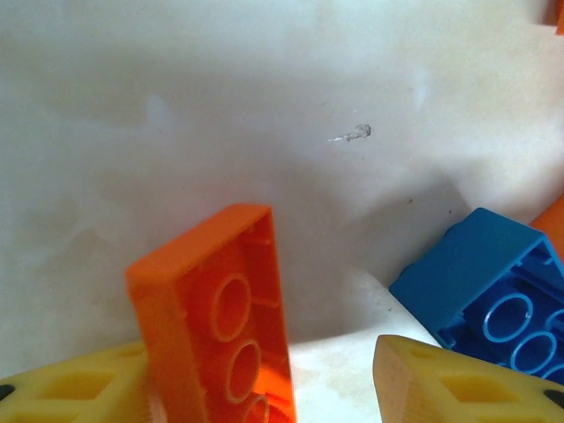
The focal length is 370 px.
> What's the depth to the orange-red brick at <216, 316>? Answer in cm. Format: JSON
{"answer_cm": 6.3}
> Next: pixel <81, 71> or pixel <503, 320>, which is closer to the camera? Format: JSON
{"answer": "pixel <81, 71>"}
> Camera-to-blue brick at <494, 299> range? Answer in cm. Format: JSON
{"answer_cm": 8.2}
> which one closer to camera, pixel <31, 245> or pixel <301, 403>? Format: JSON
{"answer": "pixel <31, 245>"}
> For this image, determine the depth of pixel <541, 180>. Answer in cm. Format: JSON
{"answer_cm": 10.0}
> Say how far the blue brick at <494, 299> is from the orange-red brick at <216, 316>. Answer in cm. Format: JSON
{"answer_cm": 6.2}
